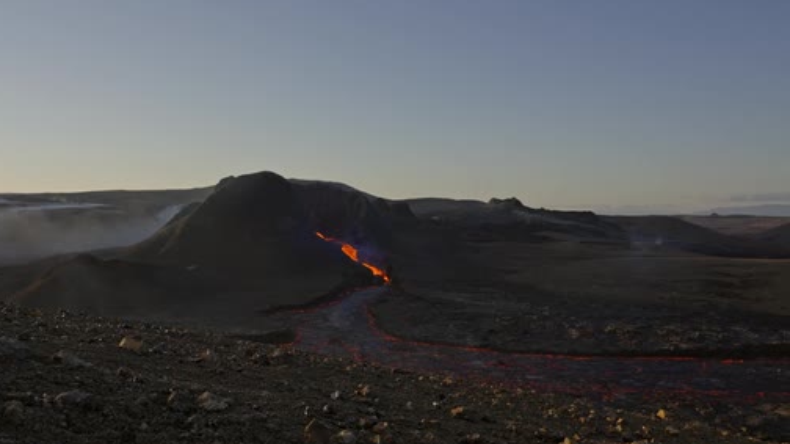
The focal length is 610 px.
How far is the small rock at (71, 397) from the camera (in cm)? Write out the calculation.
Edges: (54, 397), (94, 399)
Physical span ≈ 42.0 cm
Apparent span = √((94 - 54)² + (399 - 397)²) = 40 px
Distance = focal length × physical span / apparent span = 610 × 42.0 / 40 = 640.5 cm
